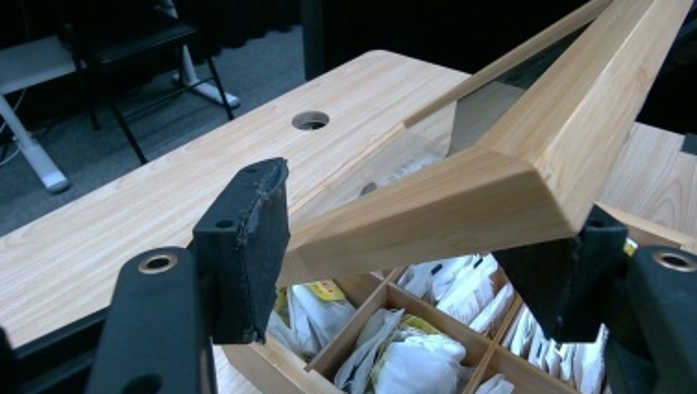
The distance from the camera to point (226, 45) is 253.3 cm.
When point (15, 293) and point (387, 86) are compared by camera distance, the farther is point (387, 86).
The distance from the camera to point (413, 97) is 56.9 cm.
Point (623, 367) appears at a camera distance of 6.6 cm.
